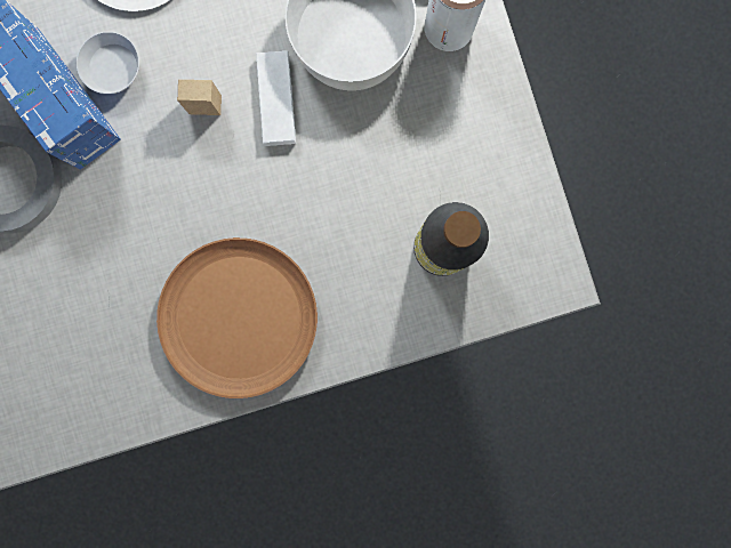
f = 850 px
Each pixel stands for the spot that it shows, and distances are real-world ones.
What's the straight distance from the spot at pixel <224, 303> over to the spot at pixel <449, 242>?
28.7cm
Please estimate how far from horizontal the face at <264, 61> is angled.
0 deg
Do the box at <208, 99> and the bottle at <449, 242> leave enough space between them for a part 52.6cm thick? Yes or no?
no
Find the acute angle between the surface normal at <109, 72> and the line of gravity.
0 deg
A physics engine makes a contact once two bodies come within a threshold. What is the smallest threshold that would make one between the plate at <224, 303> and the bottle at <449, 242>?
11.3cm
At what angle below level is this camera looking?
87 deg
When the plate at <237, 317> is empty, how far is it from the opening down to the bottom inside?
1.3cm
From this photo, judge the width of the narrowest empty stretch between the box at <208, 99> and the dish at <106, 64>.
5.2cm
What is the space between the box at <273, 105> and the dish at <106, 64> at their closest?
12.1cm
